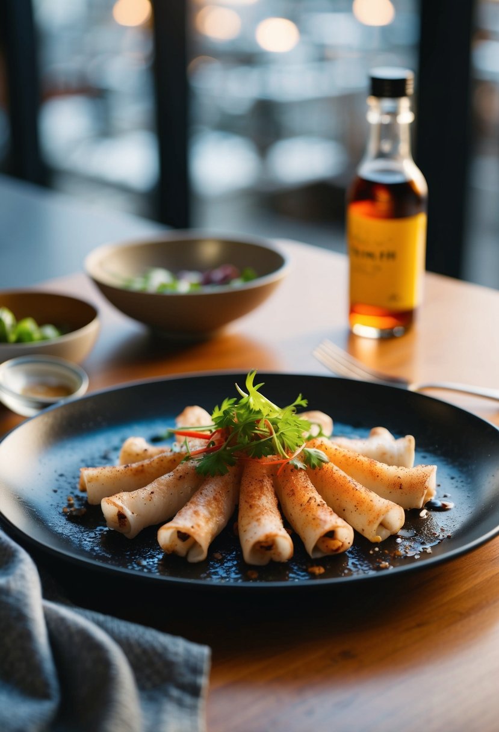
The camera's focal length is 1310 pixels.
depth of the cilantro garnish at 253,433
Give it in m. 0.740 m.
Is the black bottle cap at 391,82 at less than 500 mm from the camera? No.
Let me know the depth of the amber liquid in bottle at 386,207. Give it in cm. 95.6 cm.
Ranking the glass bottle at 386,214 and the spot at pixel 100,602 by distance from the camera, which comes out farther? The glass bottle at 386,214.
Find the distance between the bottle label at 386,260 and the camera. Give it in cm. 96.5 cm.
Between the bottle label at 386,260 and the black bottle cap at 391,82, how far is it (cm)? 12.9 cm.
